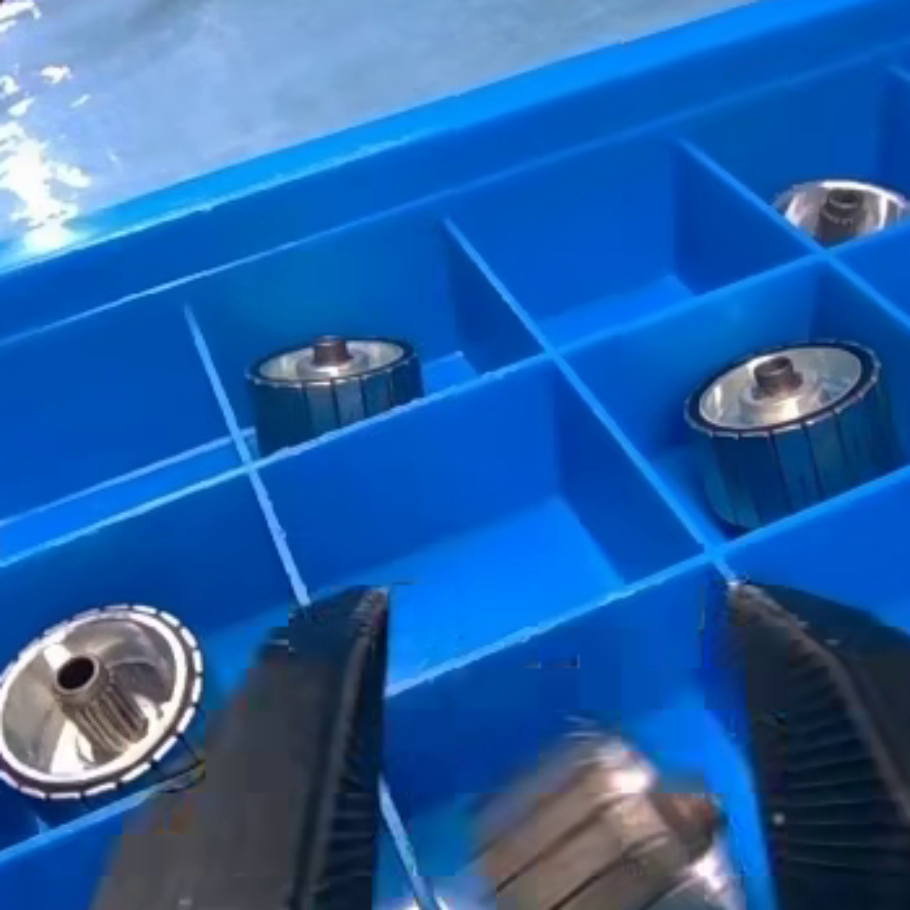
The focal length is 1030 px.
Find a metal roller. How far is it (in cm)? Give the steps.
Position in the image: (794, 425)
Edges: (701, 459), (886, 397)
Size in pixels = √((886 - 701)² + (459 - 397)²) = 195 px
True size ≈ 3.1 cm
Distance from the camera = focal length · true size / size in pixels = 1030 · 3.1 / 195 = 16.4 cm
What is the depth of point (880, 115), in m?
0.21
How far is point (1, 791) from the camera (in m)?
0.15
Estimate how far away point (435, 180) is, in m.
0.19
